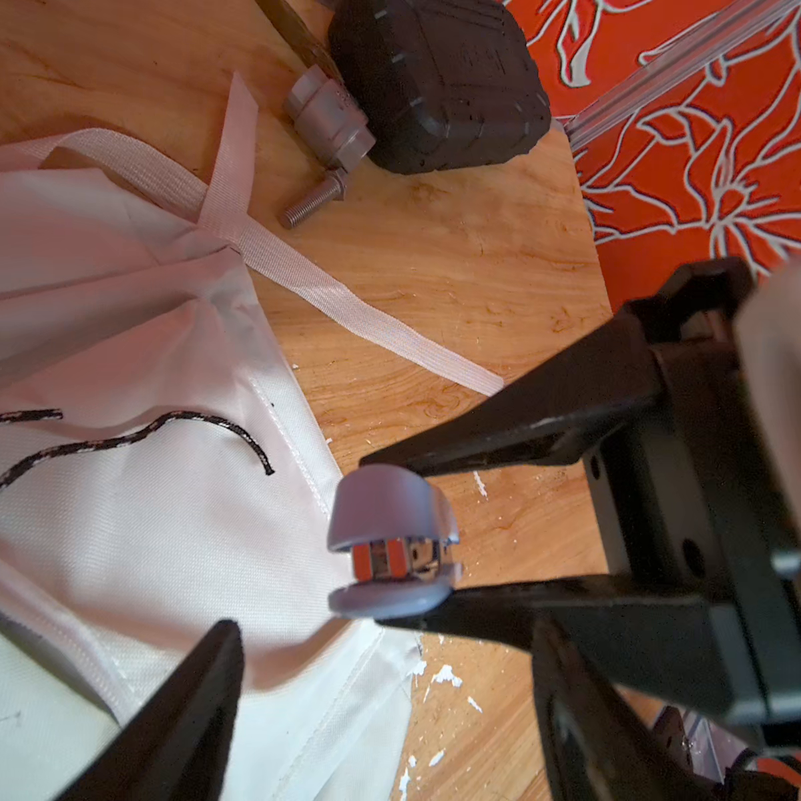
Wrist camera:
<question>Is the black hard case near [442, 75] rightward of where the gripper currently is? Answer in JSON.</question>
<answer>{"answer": true}</answer>
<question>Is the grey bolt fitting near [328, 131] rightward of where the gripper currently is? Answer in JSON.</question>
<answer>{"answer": false}</answer>
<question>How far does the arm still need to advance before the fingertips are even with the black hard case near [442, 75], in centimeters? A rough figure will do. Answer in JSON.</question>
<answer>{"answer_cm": 37}</answer>
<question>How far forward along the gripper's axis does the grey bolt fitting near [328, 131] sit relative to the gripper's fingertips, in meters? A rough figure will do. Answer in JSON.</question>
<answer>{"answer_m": 0.30}</answer>
